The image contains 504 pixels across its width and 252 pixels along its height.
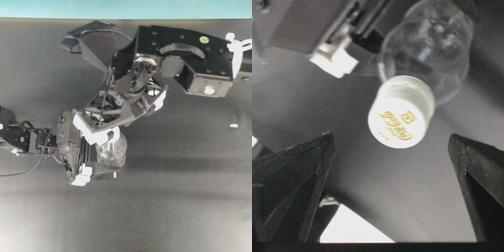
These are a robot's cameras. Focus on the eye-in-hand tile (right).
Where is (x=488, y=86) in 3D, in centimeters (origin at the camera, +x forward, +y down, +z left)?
(35.7, -4.2, -11.6)

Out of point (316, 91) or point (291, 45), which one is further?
point (316, 91)

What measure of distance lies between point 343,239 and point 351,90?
0.300 metres

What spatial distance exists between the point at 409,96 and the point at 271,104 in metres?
0.350

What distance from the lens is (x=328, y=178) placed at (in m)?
0.523

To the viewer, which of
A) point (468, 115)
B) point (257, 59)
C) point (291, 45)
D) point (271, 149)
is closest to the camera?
point (291, 45)

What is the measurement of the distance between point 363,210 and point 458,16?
354mm

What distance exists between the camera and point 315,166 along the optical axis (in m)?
0.130

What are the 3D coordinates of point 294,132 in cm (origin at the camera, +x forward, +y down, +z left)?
(49.4, 1.0, 11.9)

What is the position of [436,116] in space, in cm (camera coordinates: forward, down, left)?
(39.8, -1.1, -6.9)

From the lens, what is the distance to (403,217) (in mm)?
511

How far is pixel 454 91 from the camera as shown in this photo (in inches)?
9.21

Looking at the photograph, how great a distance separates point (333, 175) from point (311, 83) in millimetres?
152

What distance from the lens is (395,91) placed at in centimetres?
17.4

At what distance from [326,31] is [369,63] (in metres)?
0.090

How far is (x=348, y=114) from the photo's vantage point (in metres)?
0.442

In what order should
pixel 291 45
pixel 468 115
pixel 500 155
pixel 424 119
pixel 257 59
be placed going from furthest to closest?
pixel 257 59
pixel 468 115
pixel 291 45
pixel 424 119
pixel 500 155

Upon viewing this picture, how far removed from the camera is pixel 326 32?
20.8 cm

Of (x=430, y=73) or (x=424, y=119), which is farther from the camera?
(x=430, y=73)

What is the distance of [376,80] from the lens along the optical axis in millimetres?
401

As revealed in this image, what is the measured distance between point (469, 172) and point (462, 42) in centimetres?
14.2

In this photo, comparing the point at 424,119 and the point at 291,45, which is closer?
the point at 424,119

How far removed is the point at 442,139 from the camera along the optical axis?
412mm
